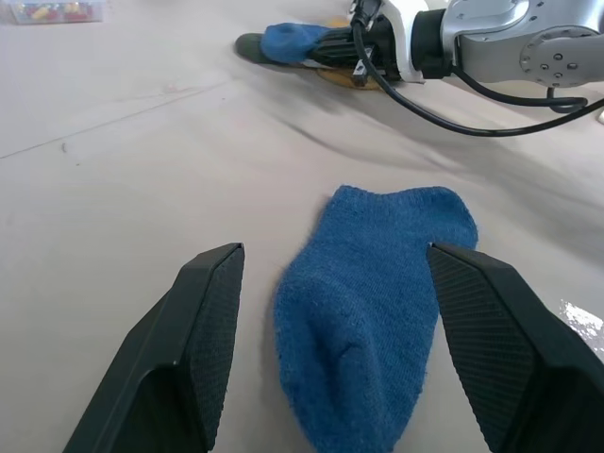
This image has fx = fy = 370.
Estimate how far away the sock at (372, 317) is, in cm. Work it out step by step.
Actual span ≈ 7.4 cm
Edges: (280, 282), (431, 339)
Span in the image = √((431 - 280)² + (339 - 282)²) = 161 px
Depth = focal length × actual span / span in the image = 370 × 7.4 / 161 = 17.0 cm
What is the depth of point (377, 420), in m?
0.127
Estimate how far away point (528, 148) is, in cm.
32.2
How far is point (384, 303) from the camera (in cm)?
17.7
